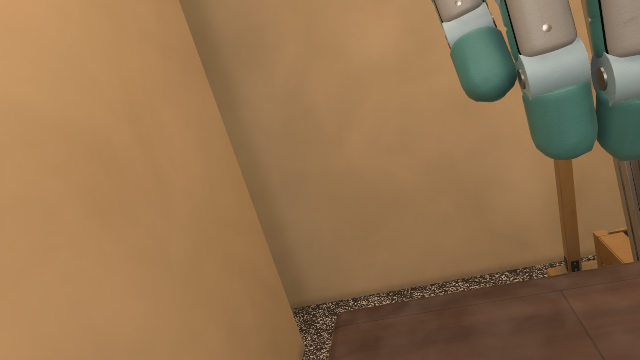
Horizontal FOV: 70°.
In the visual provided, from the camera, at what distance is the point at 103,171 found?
33.80 inches

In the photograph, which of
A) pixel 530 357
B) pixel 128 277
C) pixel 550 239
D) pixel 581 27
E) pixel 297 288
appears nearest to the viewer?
pixel 530 357

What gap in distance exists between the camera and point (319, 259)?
1.86 m

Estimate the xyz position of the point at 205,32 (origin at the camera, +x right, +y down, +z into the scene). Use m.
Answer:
(-0.411, -0.530, 1.636)

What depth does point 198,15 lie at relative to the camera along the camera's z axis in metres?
1.62

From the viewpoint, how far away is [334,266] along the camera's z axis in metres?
1.86

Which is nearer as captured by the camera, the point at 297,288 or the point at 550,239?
the point at 550,239

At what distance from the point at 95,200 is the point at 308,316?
122.1 cm

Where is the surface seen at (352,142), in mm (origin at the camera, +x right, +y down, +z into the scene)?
(120, -139, 1685)

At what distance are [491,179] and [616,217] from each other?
45.9cm

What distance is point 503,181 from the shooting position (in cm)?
164.7

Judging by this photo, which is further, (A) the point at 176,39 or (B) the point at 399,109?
(B) the point at 399,109

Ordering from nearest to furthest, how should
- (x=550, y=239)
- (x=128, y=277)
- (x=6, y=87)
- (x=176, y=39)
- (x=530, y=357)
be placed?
(x=530, y=357), (x=6, y=87), (x=128, y=277), (x=176, y=39), (x=550, y=239)

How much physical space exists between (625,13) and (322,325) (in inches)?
70.11

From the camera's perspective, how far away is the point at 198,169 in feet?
3.98

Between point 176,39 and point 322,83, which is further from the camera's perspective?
point 322,83

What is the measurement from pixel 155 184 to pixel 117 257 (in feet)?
0.71

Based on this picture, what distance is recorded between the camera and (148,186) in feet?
3.23

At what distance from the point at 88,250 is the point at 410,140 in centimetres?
116.4

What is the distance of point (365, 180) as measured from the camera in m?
1.73

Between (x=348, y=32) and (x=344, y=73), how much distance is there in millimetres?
138

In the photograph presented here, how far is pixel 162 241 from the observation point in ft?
3.23

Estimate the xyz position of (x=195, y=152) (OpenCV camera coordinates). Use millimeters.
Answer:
(-334, -74, 1220)
